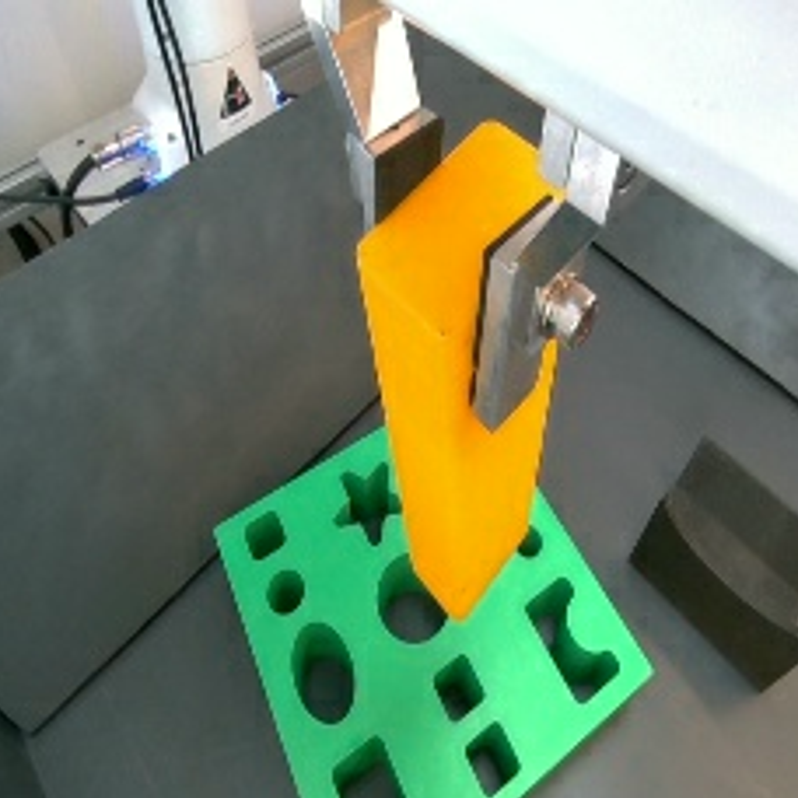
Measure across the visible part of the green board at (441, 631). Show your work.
Actual size ≈ 22.3 cm
Edges: (280, 732), (571, 550)
Apparent size = √((571 − 280)² + (732 − 550)²) = 343 px
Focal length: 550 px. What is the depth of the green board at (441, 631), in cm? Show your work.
Distance from the camera = focal length × actual size ÷ apparent size = 550 × 22.3 ÷ 343 = 35.8 cm
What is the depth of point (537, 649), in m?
0.371
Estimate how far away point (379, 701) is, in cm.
35.4
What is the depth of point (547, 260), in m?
0.114
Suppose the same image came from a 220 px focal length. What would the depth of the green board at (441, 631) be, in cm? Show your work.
Distance from the camera = focal length × actual size ÷ apparent size = 220 × 22.3 ÷ 343 = 14.3 cm
